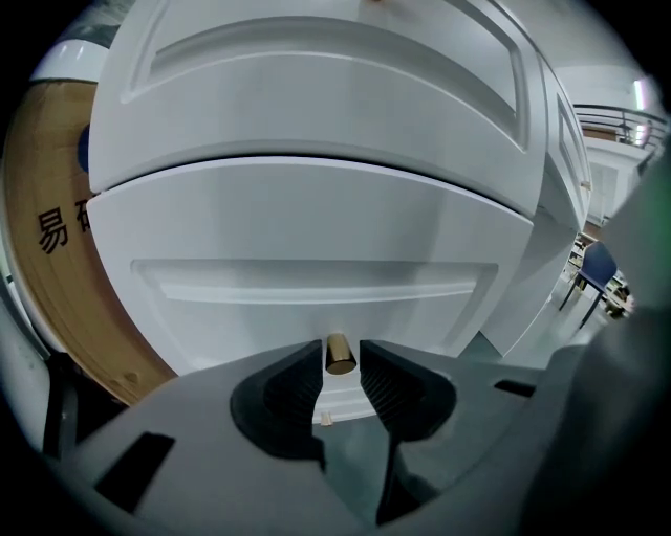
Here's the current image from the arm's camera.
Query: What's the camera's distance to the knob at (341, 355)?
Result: ~11 cm
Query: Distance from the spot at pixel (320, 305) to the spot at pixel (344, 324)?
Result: ~3 cm
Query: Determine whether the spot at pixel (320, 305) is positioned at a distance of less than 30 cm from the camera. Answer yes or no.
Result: yes
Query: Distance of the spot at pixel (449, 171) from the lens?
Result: ~7 cm
